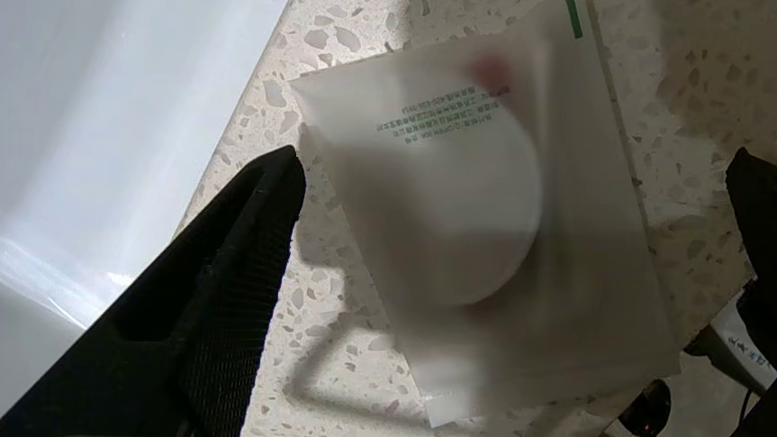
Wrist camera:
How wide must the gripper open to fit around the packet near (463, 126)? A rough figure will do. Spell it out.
seven centimetres
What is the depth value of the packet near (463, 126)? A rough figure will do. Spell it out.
twelve centimetres
